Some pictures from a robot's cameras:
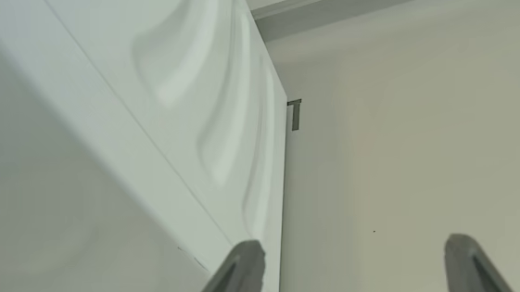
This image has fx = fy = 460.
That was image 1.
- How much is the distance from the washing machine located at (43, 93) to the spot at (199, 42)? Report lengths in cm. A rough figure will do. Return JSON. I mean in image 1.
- {"answer_cm": 23}
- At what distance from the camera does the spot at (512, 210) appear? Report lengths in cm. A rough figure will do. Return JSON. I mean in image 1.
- {"answer_cm": 48}
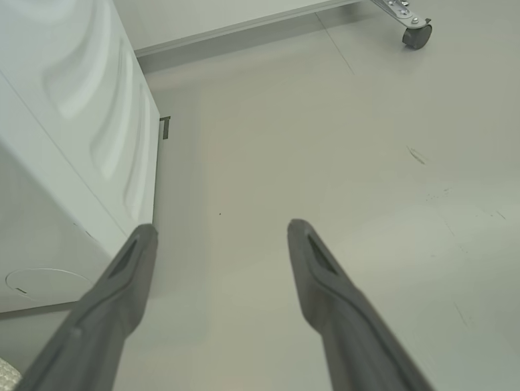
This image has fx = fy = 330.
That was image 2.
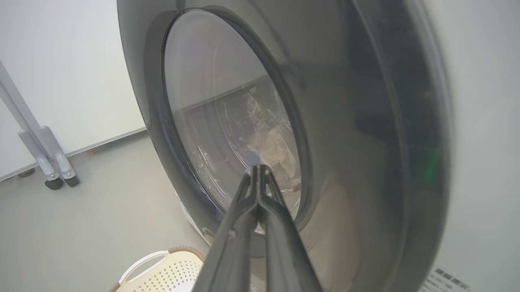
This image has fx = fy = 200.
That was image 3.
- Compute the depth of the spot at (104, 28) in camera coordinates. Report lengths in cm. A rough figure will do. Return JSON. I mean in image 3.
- {"answer_cm": 86}
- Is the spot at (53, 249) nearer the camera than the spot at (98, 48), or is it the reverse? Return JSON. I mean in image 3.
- {"answer": "spot at (53, 249)"}
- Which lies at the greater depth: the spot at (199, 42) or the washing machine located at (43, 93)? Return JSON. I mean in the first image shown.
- {"answer": "spot at (199, 42)"}
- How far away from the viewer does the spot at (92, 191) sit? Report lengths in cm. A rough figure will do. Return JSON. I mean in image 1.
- {"answer_cm": 32}
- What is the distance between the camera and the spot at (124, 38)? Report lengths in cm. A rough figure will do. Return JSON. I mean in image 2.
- {"answer_cm": 56}
